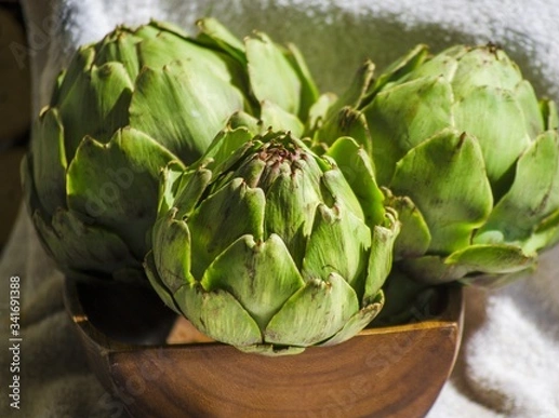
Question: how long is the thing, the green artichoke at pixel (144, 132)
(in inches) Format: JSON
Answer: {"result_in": 4.7}

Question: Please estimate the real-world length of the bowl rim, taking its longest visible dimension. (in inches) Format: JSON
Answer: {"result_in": 6.1}

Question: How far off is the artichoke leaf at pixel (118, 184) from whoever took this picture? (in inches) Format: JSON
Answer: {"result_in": 23.0}

